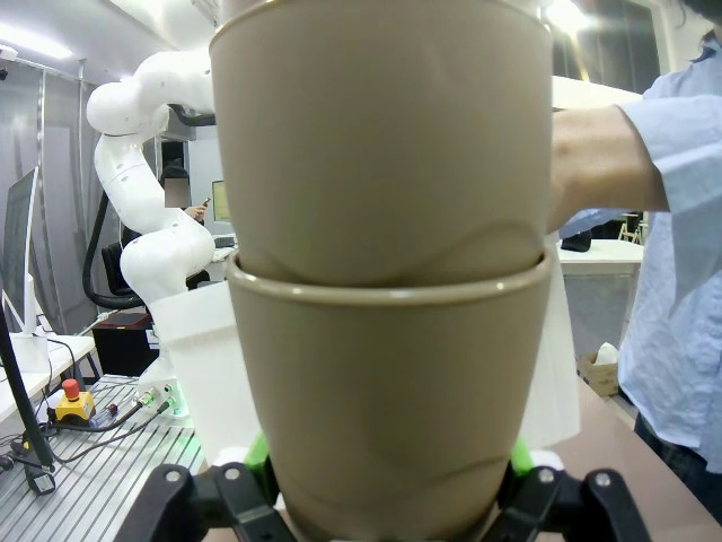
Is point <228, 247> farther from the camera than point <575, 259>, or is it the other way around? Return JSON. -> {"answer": "point <228, 247>"}
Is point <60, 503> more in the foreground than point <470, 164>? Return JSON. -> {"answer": false}
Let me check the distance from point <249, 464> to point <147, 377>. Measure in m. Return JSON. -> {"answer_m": 0.835}
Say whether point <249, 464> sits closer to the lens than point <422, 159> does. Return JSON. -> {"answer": false}
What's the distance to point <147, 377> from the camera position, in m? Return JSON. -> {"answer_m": 0.796}
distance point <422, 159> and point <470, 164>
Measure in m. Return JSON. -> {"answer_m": 0.008}
